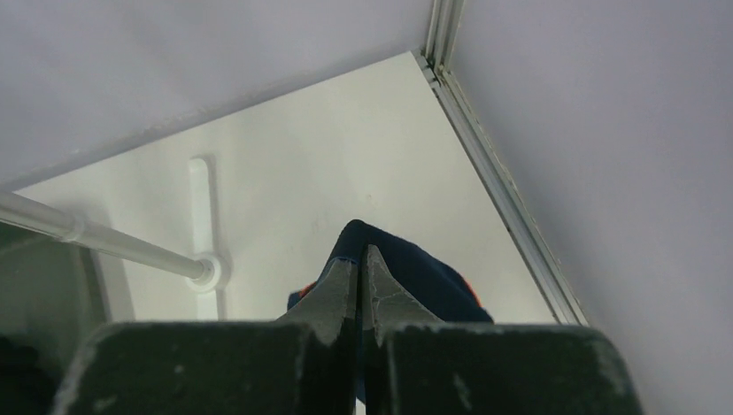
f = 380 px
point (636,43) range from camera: 32 cm
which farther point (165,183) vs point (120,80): point (165,183)
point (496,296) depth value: 53 cm
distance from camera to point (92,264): 56 cm
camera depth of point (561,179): 50 cm
